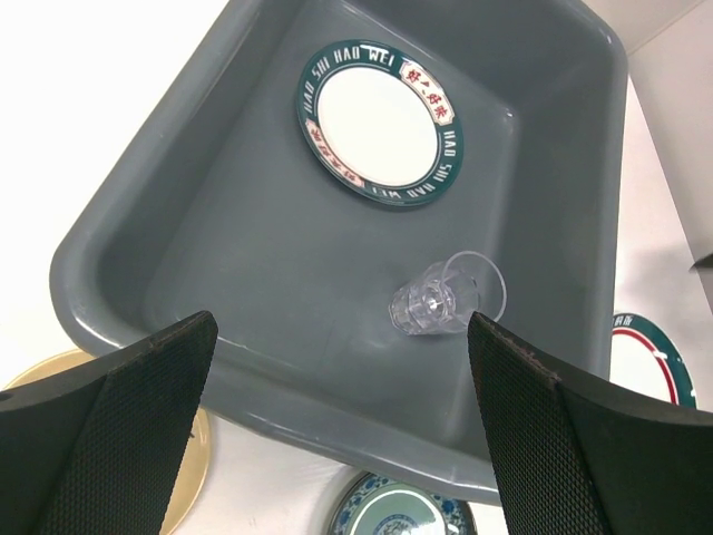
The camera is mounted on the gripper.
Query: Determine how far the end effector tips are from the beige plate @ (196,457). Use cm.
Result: 24.7 centimetres
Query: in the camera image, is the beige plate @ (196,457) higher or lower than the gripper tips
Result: lower
